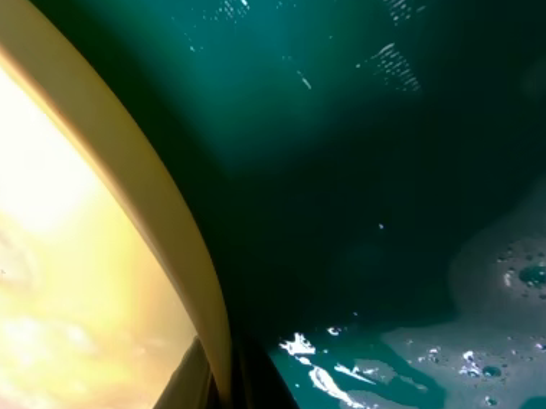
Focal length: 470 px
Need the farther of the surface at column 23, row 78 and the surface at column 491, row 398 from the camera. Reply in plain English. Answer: It's the surface at column 491, row 398.
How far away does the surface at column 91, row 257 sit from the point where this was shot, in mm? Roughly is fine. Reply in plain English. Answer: Roughly 91 mm.
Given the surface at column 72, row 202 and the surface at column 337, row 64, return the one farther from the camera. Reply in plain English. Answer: That's the surface at column 72, row 202.
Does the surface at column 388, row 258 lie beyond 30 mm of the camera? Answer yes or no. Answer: Yes
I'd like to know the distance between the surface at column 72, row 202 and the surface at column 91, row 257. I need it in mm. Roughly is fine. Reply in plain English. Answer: Looks like 13 mm.
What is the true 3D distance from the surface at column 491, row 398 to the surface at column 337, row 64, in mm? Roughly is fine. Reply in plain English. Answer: Just about 69 mm.
